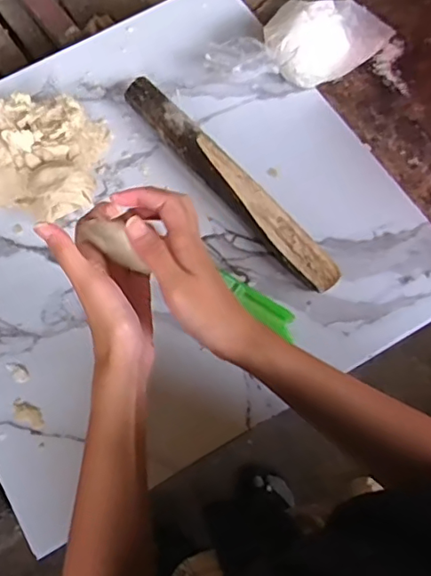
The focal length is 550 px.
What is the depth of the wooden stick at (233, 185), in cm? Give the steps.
Endpoints: (130, 84), (333, 287)
True size ~ 30.0 cm
Size in pixels = sqrt((333 - 130)**2 + (287 - 84)**2) = 287 px
Distance = focal length * true size / size in pixels = 550 * 30.0 / 287 = 57.5 cm
